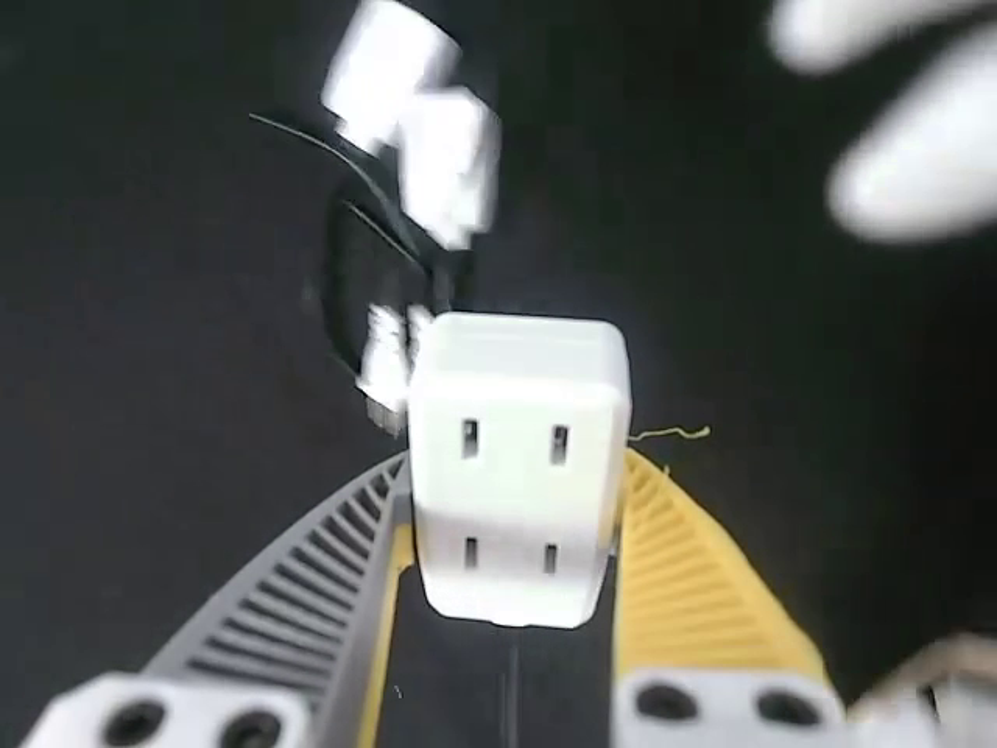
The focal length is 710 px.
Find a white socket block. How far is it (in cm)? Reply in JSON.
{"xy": [517, 398], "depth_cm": 10.4}
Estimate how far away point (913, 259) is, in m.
0.25
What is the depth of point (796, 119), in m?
0.25
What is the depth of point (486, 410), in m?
0.11
